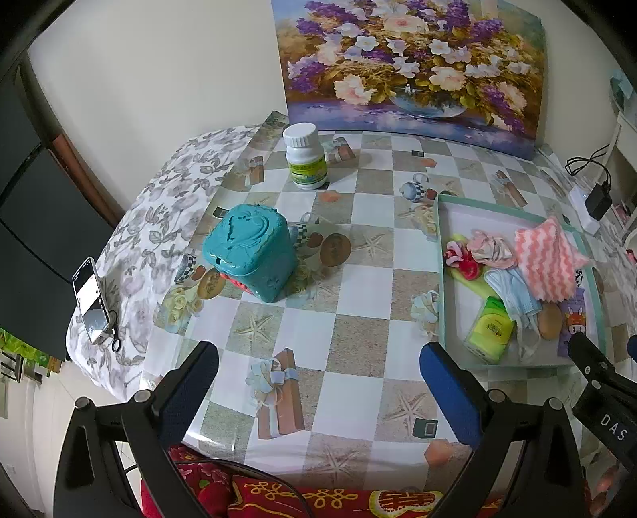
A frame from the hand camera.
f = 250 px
depth from camera for the point at <200, 456>
The point at <200, 456> sits about 18.8 cm away.
So how far away from us is the point at <291, 421> in this picture?
Estimated at 21.1 cm.
How far away from the viewer does the point at <489, 240> sit?
I'd estimate 21.3 cm.
Camera-to-point at <408, 429> range?
18.8 cm, roughly.
Can you tell if the point at <230, 137> is more than 27 cm away from the camera?
Yes.
